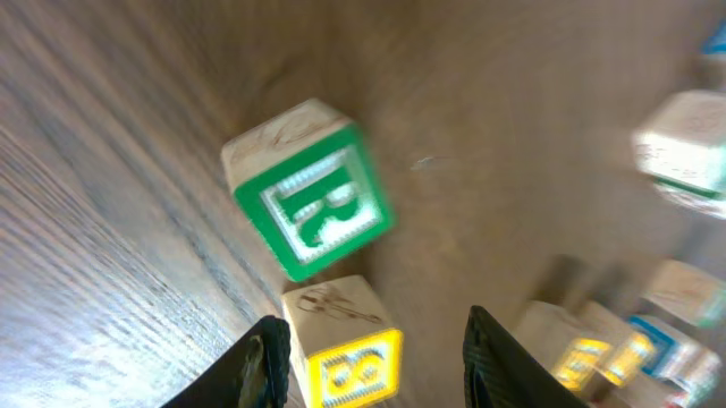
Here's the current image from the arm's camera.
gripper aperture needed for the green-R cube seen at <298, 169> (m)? 0.030 m.
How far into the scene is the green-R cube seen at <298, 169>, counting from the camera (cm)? 8.0 cm.
